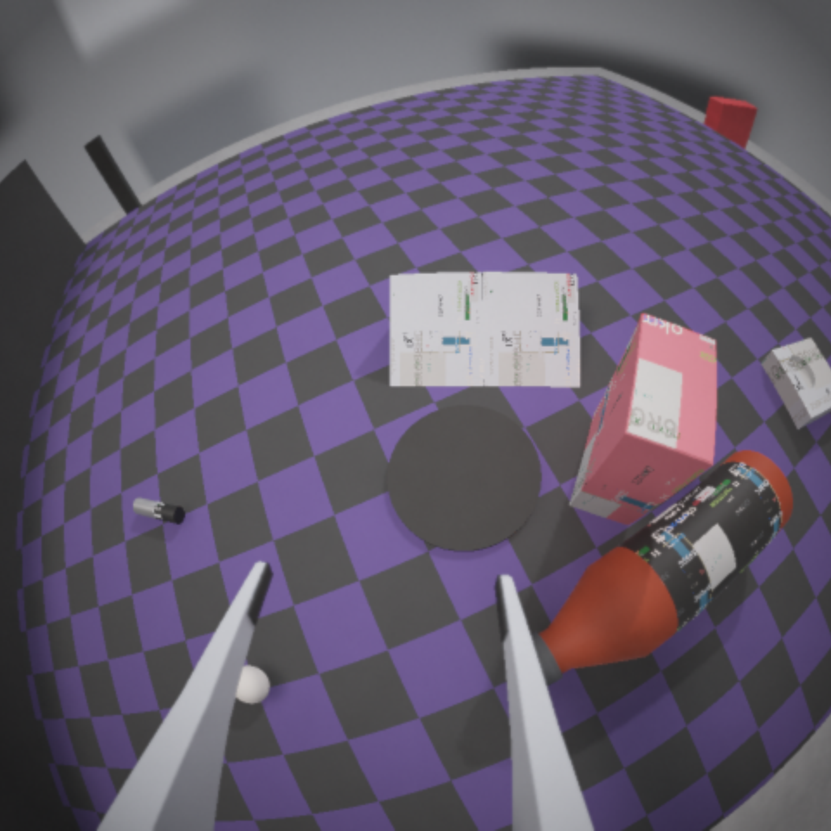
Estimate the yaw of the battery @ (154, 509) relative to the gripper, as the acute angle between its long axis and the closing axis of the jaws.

about 4°

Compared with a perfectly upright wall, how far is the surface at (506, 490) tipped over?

about 90°

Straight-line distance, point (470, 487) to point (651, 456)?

about 12cm

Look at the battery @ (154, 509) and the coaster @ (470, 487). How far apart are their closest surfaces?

about 16cm

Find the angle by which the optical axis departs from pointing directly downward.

about 29°

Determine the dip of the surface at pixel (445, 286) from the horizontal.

about 33°

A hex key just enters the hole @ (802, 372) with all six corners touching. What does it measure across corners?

about 3cm

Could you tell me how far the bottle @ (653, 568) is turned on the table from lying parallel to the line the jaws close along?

about 27°

